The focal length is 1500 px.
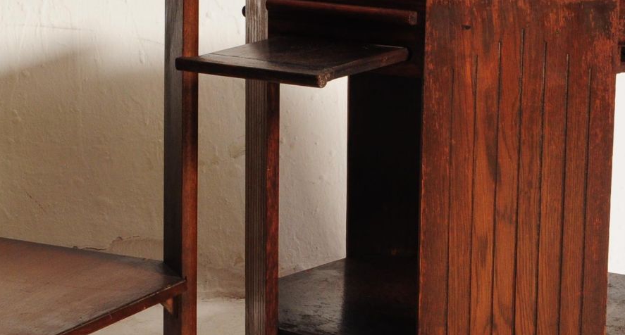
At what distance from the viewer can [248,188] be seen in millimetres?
2717

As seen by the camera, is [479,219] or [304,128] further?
[304,128]

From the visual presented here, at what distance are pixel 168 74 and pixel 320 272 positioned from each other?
562mm

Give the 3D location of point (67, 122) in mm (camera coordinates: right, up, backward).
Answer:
(-554, 102, -3368)

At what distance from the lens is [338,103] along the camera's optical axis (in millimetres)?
3428

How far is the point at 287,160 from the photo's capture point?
11.3 feet

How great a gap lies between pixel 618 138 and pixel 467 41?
1328 millimetres

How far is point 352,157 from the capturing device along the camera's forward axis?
3.09 meters

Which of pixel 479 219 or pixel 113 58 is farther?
pixel 113 58

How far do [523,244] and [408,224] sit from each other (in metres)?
0.71

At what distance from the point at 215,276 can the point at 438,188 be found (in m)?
1.23

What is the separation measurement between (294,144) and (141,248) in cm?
43

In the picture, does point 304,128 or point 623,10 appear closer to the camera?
point 623,10

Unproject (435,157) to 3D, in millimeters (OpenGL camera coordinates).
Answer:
(188, 14, -2329)

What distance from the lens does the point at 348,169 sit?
10.2 feet

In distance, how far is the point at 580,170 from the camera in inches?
93.8

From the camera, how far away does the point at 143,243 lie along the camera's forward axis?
11.4ft

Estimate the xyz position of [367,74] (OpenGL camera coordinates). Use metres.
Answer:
(0.11, 0.18, -2.96)

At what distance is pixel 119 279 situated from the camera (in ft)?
8.53

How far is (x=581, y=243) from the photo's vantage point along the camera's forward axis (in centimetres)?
241

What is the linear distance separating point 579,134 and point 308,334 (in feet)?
1.92
